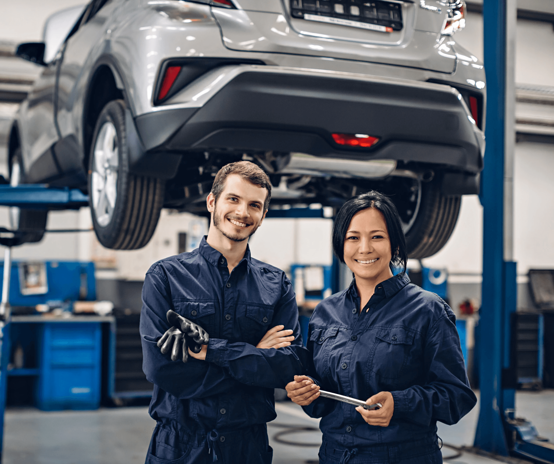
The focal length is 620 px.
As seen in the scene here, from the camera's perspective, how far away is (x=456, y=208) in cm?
291

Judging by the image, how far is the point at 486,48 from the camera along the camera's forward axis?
4.14 meters

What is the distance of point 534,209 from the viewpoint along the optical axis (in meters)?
8.92

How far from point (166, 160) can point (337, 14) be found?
0.85m

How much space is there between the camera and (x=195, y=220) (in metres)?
6.83

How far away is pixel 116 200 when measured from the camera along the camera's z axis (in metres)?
2.46

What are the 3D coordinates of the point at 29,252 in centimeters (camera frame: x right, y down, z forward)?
(-264, 22, 665)

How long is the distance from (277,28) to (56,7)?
17.7ft

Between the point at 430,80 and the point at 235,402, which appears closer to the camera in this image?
the point at 235,402

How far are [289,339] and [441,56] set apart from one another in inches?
58.2

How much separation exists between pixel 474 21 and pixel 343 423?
8137 mm

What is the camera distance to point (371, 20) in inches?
94.5

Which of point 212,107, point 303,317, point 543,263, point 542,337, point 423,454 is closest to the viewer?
point 423,454

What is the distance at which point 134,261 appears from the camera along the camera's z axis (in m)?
6.69

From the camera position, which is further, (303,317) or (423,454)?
(303,317)

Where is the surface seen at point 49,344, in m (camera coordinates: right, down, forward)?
(-2.08, 1.02, 5.69)

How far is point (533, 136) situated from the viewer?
8.89 m

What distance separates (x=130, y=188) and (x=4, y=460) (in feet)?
8.11

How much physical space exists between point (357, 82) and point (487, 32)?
7.66 ft

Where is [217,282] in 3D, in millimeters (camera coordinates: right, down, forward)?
(-148, 127, 1563)

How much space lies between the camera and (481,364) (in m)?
4.13

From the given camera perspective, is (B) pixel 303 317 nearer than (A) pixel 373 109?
No

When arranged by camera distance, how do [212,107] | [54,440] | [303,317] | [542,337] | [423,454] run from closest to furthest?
[423,454] < [212,107] < [54,440] < [303,317] < [542,337]
